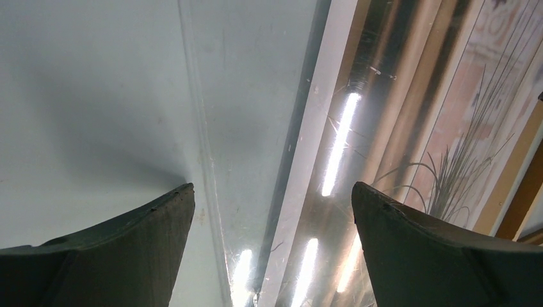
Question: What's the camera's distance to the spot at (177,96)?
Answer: 131 mm.

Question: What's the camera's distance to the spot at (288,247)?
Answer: 203 mm.

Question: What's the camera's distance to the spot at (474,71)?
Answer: 225 mm.

